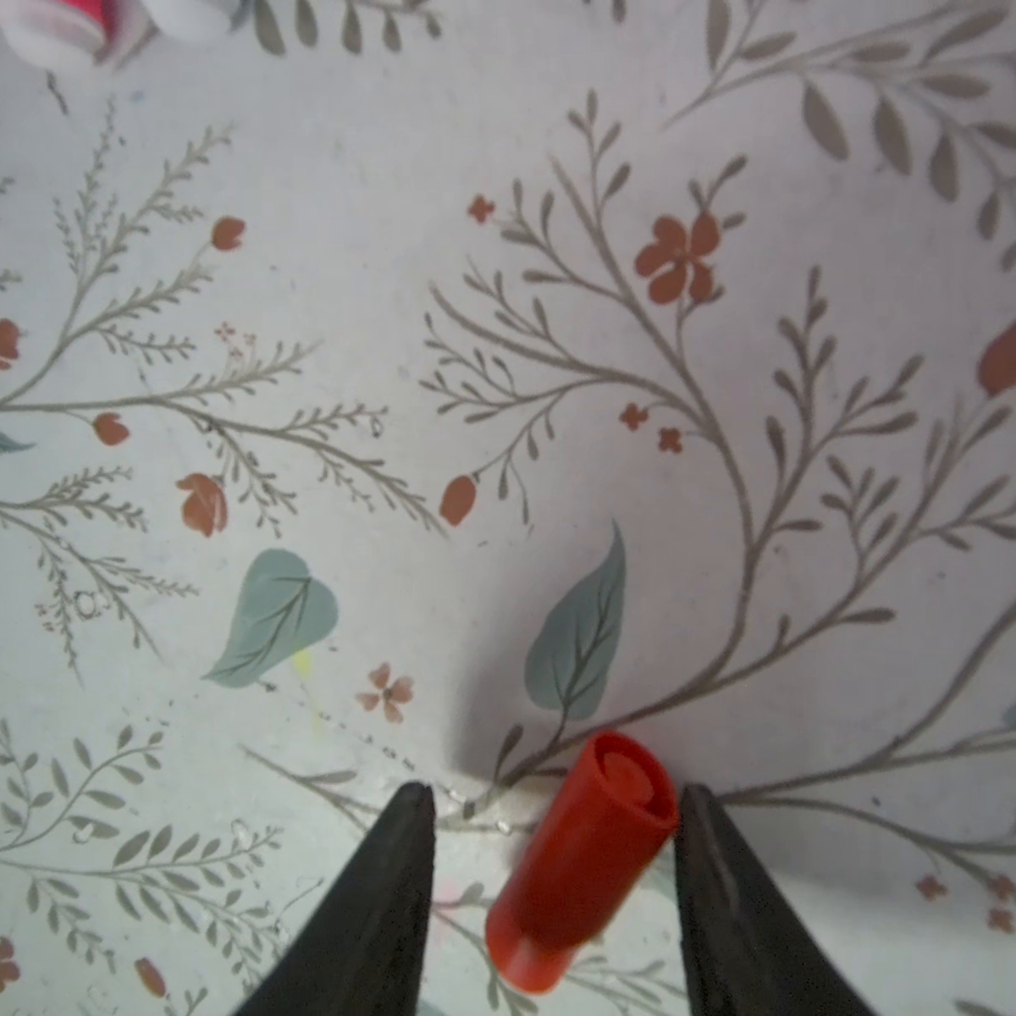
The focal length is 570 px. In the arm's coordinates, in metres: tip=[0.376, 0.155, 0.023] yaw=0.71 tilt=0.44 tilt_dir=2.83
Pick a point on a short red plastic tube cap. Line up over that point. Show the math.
Short red plastic tube cap: at (579, 866)
Going straight down, the gripper lands at: (548, 817)
Gap right in the picture ≈ 0.007 m
Gap up in the picture ≈ -0.003 m
Picture right, in the arm's axes = (cos(yaw), sin(yaw)) = (cos(0.71), sin(0.71)) = (0.758, 0.652)
Picture up, in the arm's axes = (-sin(yaw), cos(yaw)) = (-0.652, 0.758)
Move = gap right × picture right + gap up × picture up = 0.007 × (0.758, 0.652) + (-0.003) × (-0.652, 0.758) = (0.007, 0.002) m
Goal = tip + move = (0.376, 0.155) + (0.007, 0.002) = (0.383, 0.157) m
Length of the move = √(0.007² + 0.002²) = 0.007 m
Lined up already (within 0.02 m)? 0.007 < 0.02, so yes
